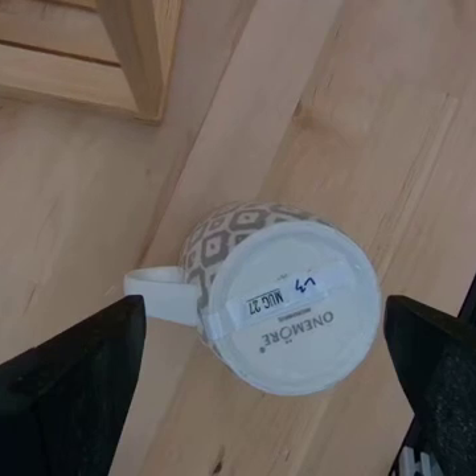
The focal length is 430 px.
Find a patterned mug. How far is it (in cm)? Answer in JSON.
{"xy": [288, 311], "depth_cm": 15.6}
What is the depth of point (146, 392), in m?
0.252
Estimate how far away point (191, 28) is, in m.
0.244
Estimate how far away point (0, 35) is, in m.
0.229
